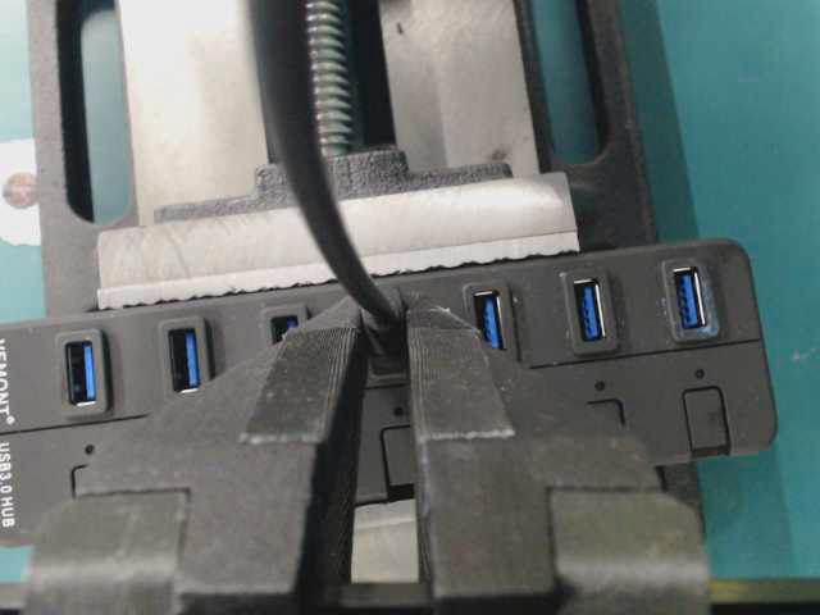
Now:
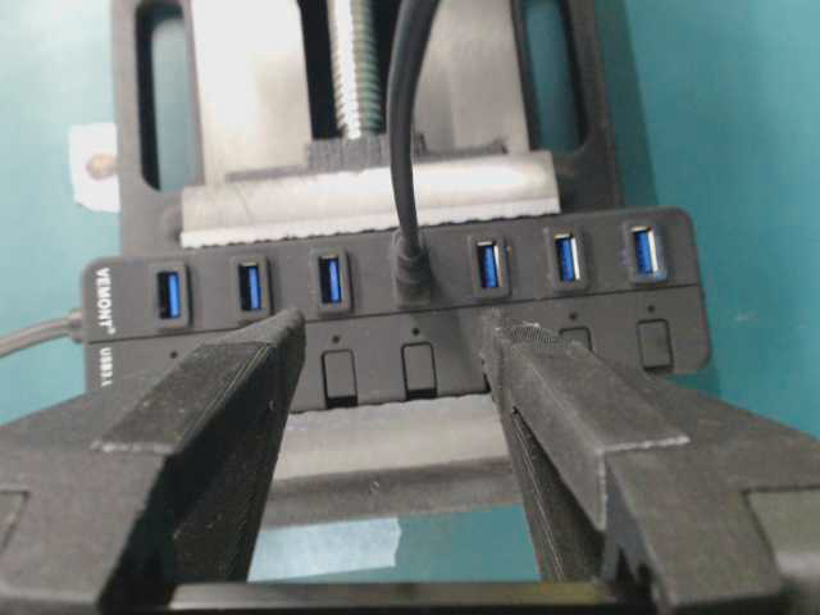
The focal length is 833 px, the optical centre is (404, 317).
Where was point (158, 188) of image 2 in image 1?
[90, 219]
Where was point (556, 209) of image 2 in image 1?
[575, 246]
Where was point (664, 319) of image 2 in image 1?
[717, 387]
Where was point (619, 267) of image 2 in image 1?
[658, 319]
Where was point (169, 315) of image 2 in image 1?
[83, 398]
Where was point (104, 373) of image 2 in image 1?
[3, 476]
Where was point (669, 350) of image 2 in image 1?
[724, 426]
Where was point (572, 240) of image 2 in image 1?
[596, 286]
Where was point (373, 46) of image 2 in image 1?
[339, 41]
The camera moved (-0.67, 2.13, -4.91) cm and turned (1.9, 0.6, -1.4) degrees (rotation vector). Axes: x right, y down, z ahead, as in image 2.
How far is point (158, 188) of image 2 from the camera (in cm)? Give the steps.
Same point in image 1: (90, 219)
Lens distortion: small
Without the rotation = (90, 219) rotated by (-1.9, -0.6, 1.4) degrees = (83, 239)
Parallax in x = 83 - 158 = -75 px
Pixels from centre = 83 - 404 = -321 px
Depth = (focal length * move right - pixels from centre * move ahead) / parallax = (833 * (-0.67) - (-321) * (-4.91)) / (-75) = (-558.11 - 1576.11) / (-75) = -2134.22 / (-75) = 28.5 cm
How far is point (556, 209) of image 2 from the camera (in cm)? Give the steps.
Same point in image 1: (575, 246)
Lens distortion: small
Without the rotation = (575, 246) rotated by (-1.9, -0.6, 1.4) degrees = (567, 278)
Parallax in y = 278 - 209 = 69 px
Pixels from centre = 278 - 317 = -39 px
Depth = (focal length * move down - pixels from centre * move ahead) / parallax = (833 * 2.13 - (-39) * (-4.91)) / 69 = (1774.29 - 191.49) / 69 = 1582.8 / 69 = 22.9 cm
